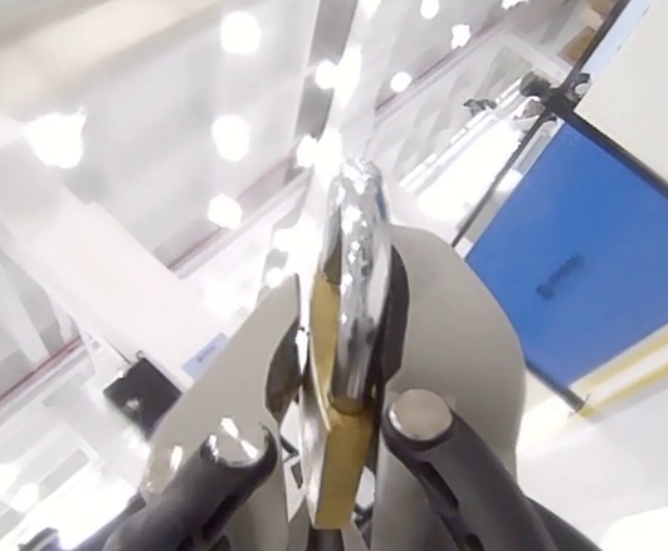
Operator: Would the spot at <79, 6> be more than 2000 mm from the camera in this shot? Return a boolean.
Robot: true
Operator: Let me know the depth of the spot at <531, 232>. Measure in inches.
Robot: 111.5 in
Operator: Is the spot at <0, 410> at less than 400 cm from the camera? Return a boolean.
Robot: false
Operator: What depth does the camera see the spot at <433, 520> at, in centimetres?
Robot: 10.1 cm
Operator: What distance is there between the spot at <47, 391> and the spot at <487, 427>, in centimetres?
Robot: 741.4 cm
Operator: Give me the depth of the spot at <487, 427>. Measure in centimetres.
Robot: 11.0 cm
